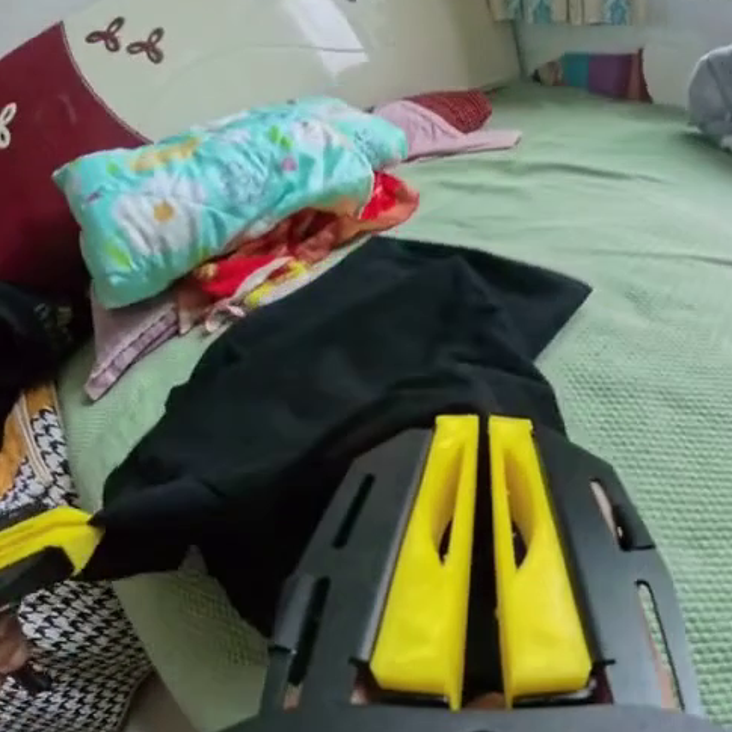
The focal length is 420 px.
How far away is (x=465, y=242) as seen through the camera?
558mm

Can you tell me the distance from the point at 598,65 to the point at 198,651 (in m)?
1.692

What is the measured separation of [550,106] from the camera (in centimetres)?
107.9

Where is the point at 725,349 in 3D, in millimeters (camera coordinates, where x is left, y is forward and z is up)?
(-315, 284, 27)

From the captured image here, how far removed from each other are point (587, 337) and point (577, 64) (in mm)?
1368

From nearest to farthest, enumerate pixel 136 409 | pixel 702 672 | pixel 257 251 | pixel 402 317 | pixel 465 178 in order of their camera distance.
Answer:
pixel 702 672 → pixel 402 317 → pixel 136 409 → pixel 257 251 → pixel 465 178

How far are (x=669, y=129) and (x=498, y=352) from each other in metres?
1.022

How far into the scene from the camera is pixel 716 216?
17.89 inches

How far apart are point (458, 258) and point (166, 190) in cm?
39.9

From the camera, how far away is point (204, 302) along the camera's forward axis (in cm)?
61.4

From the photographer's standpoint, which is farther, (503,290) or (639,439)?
(503,290)

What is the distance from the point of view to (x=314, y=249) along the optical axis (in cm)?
65.1

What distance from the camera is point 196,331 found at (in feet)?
1.972

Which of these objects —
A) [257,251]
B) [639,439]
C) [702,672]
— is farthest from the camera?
[257,251]

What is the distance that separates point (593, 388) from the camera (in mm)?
306

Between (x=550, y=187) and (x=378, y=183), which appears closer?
(x=550, y=187)

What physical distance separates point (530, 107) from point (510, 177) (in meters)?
0.606

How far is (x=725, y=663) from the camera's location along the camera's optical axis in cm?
13.5

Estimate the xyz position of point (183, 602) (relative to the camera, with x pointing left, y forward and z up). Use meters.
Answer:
(0.171, 0.320, -0.191)

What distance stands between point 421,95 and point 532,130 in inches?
11.83

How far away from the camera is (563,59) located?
1.166 m

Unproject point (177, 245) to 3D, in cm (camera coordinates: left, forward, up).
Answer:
(25.3, 54.0, 15.9)

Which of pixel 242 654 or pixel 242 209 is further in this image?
pixel 242 209
